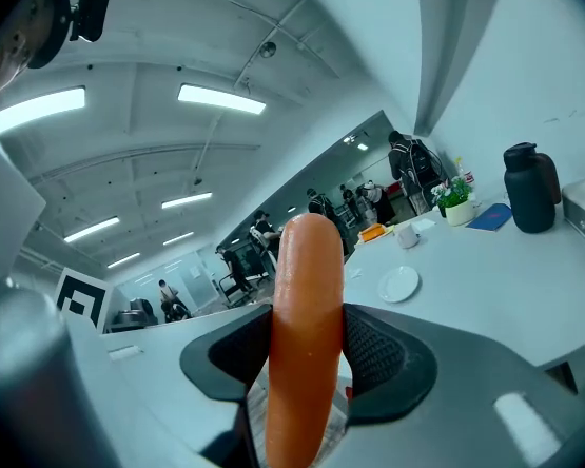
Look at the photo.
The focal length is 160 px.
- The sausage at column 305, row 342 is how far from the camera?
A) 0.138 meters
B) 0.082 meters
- B)
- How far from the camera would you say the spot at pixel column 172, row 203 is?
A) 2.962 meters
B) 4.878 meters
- A)
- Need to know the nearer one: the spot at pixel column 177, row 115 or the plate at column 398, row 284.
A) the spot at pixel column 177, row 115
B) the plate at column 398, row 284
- B)
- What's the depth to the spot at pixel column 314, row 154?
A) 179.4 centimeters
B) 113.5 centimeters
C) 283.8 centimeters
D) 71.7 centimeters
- C)
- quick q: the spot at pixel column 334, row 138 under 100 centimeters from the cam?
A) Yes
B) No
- B)
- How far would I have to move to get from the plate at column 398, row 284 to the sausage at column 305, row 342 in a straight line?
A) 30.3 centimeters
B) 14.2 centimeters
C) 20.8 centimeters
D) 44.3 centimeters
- D)
